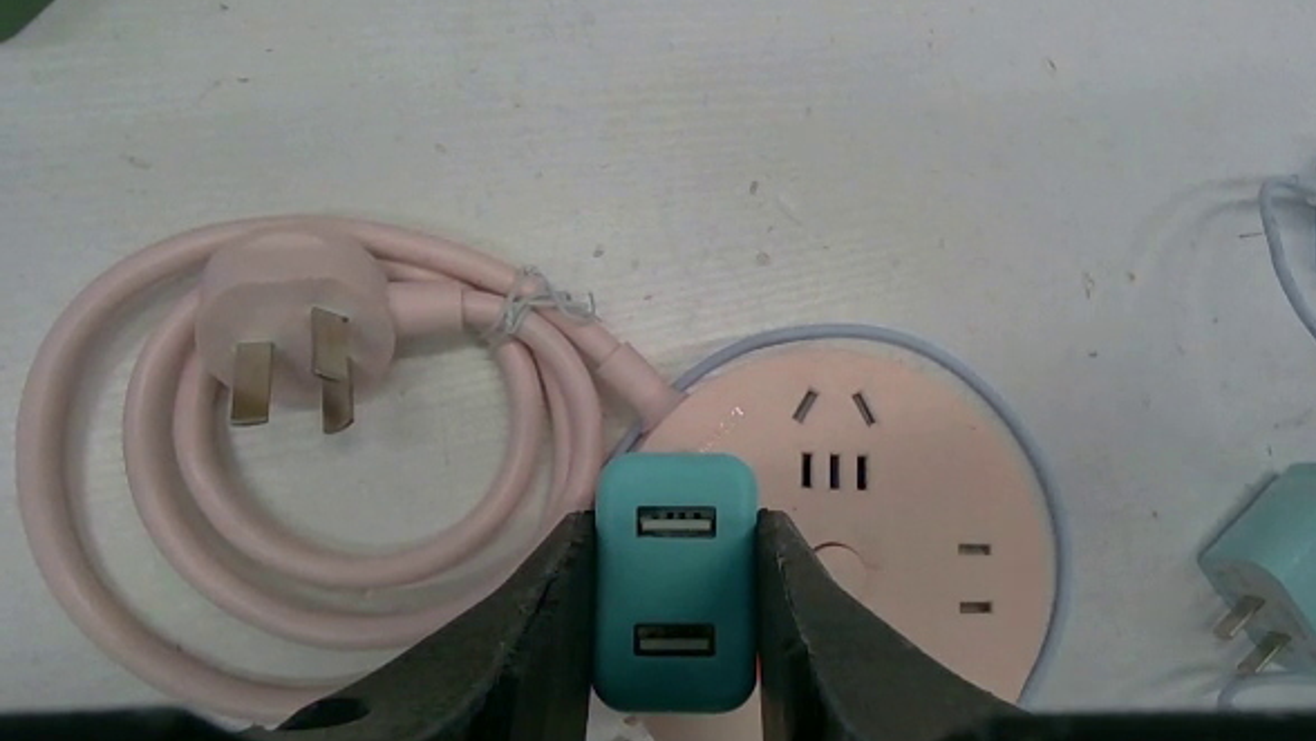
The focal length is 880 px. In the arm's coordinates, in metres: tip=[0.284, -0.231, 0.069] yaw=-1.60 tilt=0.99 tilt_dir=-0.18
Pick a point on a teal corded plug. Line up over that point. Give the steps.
Teal corded plug: pixel (674, 650)
Where the gripper would land: (682, 527)
Error right in the picture ≈ -0.003 m
Error up in the picture ≈ -0.018 m
Picture right, in the arm's axes = (cos(yaw), sin(yaw)) = (cos(-1.60), sin(-1.60)) = (-0.029, -1.000)
Picture up, in the arm's axes = (-sin(yaw), cos(yaw)) = (1.000, -0.029)
Move = error right × picture right + error up × picture up = -0.003 × (-0.029, -1.000) + (-0.018) × (1.000, -0.029) = (-0.018, 0.004) m
Goal = tip + move = (0.284, -0.231) + (-0.018, 0.004) = (0.266, -0.227) m
Length of the move = √((-0.018)² + 0.004²) = 0.018 m
Already lined up (within 0.02 m)? 0.018 < 0.02, so yes
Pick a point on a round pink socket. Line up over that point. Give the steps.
Round pink socket: pixel (903, 477)
Where the gripper would land: (682, 527)
Error right in the picture ≈ 0.056 m
Error up in the picture ≈ 0.009 m
Picture right, in the arm's axes = (cos(yaw), sin(yaw)) = (cos(-1.60), sin(-1.60)) = (-0.029, -1.000)
Picture up, in the arm's axes = (-sin(yaw), cos(yaw)) = (1.000, -0.029)
Move = error right × picture right + error up × picture up = 0.056 × (-0.029, -1.000) + 0.009 × (1.000, -0.029) = (0.007, -0.056) m
Goal = tip + move = (0.284, -0.231) + (0.007, -0.056) = (0.291, -0.287) m
Length of the move = √(0.007² + (-0.056)²) = 0.056 m
Already lined up (within 0.02 m)? 0.056 ≥ 0.02, so no
